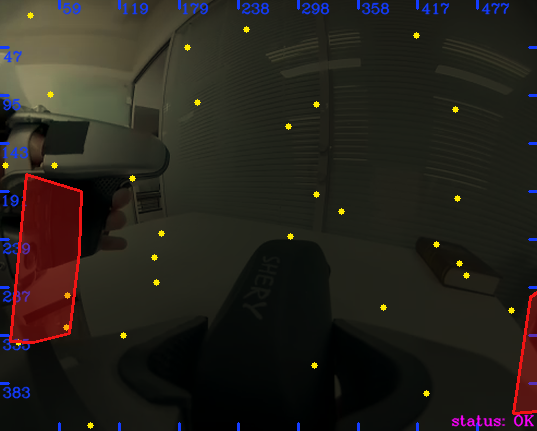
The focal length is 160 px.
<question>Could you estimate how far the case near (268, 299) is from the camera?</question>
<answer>0.092 m</answer>
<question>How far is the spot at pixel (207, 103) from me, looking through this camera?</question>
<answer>0.756 m</answer>
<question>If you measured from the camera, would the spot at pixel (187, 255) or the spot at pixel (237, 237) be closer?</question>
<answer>the spot at pixel (187, 255)</answer>
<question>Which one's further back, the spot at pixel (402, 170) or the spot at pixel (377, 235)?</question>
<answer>the spot at pixel (377, 235)</answer>
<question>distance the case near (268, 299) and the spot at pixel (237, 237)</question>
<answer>0.424 m</answer>
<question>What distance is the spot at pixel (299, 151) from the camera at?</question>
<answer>0.580 m</answer>
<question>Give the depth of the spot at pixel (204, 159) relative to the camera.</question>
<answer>0.819 m</answer>
